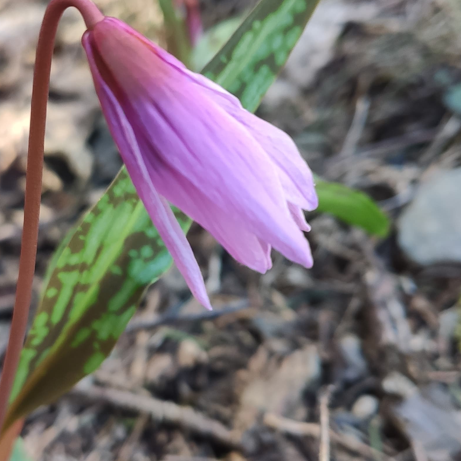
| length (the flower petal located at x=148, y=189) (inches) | 1.2 |
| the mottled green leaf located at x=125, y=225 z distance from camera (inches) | 4.5 |
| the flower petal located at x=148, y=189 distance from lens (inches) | 3.7 |
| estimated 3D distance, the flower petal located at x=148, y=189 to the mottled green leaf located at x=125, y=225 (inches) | 0.8 |
